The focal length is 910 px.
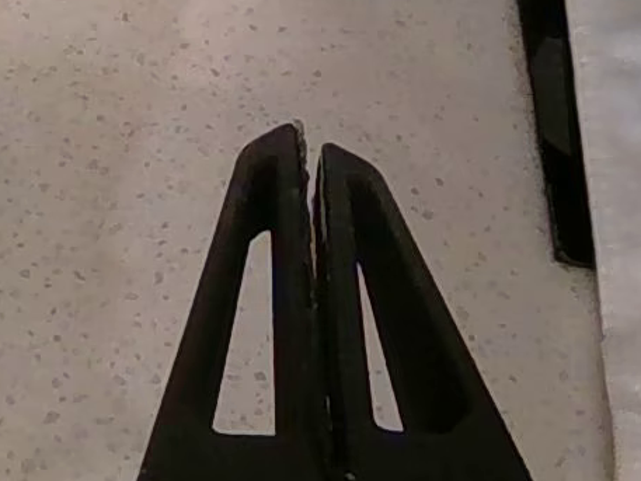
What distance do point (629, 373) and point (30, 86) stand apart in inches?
9.54

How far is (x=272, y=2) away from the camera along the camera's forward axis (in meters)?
0.391

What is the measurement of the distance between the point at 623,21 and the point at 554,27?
29 mm

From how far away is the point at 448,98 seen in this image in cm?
38.0

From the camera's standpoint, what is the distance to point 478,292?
33.6 centimetres

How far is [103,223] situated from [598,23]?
23.0 cm

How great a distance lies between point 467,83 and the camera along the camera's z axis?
386 mm

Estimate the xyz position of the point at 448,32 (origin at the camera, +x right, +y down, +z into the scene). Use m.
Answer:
(0.054, -0.090, 0.398)

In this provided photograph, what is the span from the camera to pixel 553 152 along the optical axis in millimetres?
372

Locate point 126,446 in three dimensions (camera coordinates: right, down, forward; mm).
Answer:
(-61, 65, 285)

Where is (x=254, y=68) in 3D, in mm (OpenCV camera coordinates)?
(-28, -71, 370)

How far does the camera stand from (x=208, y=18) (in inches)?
14.94

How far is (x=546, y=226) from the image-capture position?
0.356 m

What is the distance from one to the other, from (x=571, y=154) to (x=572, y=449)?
0.120m

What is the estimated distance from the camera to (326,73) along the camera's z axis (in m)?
0.376

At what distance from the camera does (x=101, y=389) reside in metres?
0.292

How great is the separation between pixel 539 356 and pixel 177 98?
16.5 centimetres
